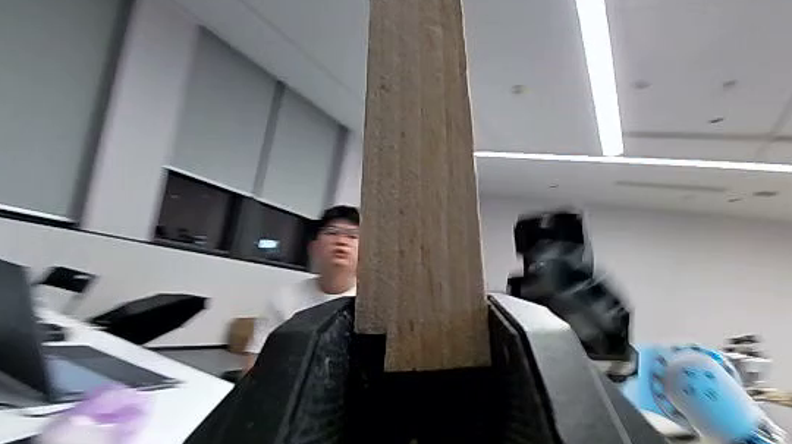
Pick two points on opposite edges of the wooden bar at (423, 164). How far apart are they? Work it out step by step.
Actual span ~ 2.6 cm
Edge pixels: (362, 168), (473, 161)
Span in pixels = sqrt((473 - 362)**2 + (168 - 161)**2) = 111 px
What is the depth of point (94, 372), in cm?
88.8
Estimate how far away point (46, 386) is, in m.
0.734
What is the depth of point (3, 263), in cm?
69.4
